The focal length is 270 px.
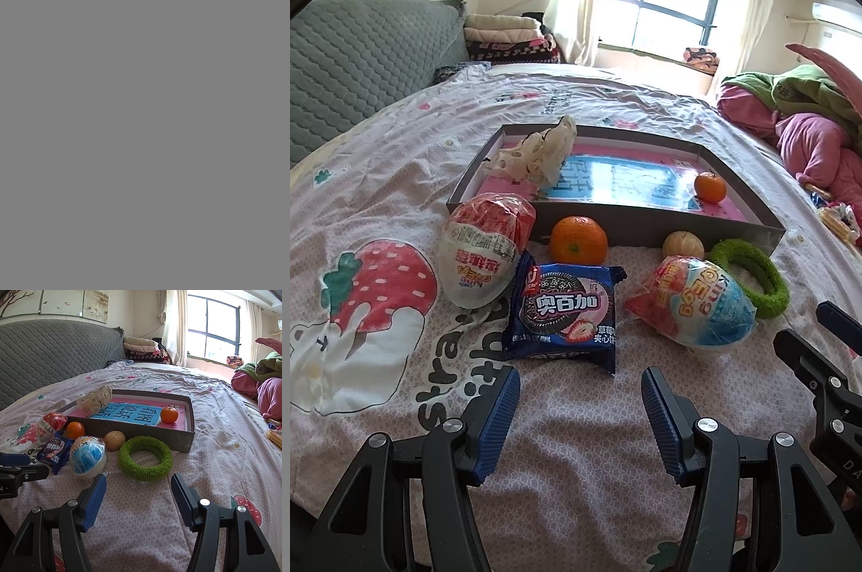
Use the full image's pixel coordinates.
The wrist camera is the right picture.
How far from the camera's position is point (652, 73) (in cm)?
212.1

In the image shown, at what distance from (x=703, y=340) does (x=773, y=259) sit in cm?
17.9

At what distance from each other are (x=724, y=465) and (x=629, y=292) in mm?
138

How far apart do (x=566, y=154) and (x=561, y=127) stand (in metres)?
0.032

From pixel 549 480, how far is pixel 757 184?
1.701 feet

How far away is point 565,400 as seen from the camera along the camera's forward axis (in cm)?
13.1

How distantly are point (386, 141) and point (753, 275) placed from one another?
571 millimetres

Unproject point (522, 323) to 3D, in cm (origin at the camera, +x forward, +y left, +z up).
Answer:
(14.6, 2.9, -2.0)

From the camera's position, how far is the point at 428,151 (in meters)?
0.298

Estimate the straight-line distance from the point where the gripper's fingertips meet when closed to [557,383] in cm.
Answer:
1.8

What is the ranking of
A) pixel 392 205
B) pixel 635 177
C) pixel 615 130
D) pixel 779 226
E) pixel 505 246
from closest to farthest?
pixel 505 246, pixel 779 226, pixel 392 205, pixel 635 177, pixel 615 130

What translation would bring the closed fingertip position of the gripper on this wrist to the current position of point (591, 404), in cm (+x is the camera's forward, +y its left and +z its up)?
(0.3, -0.5, -1.8)

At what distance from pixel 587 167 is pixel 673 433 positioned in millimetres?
294

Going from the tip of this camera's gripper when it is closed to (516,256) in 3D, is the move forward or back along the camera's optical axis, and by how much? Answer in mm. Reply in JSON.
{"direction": "forward", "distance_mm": 36}

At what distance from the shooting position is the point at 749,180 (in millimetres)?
359

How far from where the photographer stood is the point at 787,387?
0.141 m

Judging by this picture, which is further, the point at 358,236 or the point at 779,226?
the point at 779,226

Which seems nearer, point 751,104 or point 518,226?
point 518,226

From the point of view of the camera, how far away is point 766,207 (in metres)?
0.233

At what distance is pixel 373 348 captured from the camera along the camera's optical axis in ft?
0.427

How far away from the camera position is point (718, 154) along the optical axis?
0.430 m

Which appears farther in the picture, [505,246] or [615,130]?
[615,130]

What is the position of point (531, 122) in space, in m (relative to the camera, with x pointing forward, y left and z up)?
(0.418, 0.082, 0.294)

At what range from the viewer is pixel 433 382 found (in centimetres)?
12.7

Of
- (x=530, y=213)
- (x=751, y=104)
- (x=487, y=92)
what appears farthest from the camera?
(x=751, y=104)

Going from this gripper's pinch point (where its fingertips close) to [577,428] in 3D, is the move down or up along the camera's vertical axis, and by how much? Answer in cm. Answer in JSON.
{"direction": "down", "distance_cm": 2.7}

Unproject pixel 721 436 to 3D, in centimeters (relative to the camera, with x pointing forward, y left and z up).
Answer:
(6.4, -4.4, -4.5)
